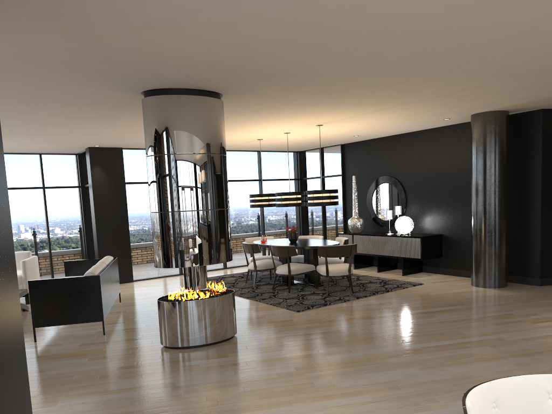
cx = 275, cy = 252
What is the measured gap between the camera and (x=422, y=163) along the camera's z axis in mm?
9096

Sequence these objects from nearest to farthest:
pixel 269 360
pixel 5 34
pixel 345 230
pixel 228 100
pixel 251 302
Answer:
pixel 5 34, pixel 269 360, pixel 228 100, pixel 251 302, pixel 345 230

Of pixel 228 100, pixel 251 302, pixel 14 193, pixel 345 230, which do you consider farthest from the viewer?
pixel 345 230

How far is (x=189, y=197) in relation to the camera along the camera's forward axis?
498 centimetres

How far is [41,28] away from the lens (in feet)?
10.1

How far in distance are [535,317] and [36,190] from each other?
30.6 feet

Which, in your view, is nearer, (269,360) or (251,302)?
(269,360)

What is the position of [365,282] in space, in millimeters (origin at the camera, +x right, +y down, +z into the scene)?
(1599, 527, 8475)

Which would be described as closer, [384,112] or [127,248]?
[384,112]

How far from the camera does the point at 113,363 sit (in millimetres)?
4794

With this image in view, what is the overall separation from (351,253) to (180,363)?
12.0 ft

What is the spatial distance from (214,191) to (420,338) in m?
2.73

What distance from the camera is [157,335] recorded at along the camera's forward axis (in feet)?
18.8

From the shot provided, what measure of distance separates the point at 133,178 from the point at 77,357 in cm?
550

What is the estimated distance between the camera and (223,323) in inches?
209

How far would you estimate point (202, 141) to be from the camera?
5000 millimetres

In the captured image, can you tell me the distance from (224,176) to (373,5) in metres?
2.67

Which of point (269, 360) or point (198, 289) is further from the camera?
point (198, 289)

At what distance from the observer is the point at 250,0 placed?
110 inches

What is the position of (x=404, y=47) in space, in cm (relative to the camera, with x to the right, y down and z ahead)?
(104, -166, 385)

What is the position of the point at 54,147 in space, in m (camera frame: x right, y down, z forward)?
(-4.22, -2.00, 9.08)

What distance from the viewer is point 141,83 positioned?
460 centimetres

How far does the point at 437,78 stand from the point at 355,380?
3.22m
